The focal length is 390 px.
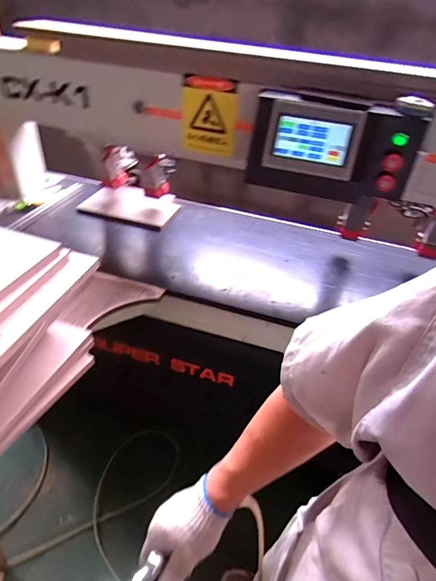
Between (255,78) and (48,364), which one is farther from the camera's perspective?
(255,78)

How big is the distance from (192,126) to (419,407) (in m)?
1.120

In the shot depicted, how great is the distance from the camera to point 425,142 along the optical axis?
1.023 meters

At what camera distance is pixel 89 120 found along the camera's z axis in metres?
1.296

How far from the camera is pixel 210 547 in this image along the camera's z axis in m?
0.491

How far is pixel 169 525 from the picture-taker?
49.5cm

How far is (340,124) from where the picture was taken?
3.200 ft

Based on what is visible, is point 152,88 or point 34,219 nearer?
point 152,88

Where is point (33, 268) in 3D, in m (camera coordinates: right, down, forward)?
(-0.300, -0.036, 0.643)

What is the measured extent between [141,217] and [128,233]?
0.080 meters

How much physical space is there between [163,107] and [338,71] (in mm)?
509

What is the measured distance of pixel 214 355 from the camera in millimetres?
1221

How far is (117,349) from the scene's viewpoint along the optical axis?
1301 mm

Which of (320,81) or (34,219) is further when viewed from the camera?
(34,219)

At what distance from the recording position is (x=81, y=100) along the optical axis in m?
1.244

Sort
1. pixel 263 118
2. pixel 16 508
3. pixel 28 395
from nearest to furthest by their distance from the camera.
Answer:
pixel 28 395
pixel 263 118
pixel 16 508

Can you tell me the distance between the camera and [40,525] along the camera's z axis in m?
1.355

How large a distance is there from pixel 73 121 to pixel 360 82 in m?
0.890

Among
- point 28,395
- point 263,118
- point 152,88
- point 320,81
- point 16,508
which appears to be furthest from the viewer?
point 16,508

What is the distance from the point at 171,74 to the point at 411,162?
2.300ft

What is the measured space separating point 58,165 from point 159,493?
4.485 feet

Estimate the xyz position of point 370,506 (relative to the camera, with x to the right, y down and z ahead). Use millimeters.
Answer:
(114, 161, 288)

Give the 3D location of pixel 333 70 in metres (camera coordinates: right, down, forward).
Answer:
(0.312, -0.594, 1.085)
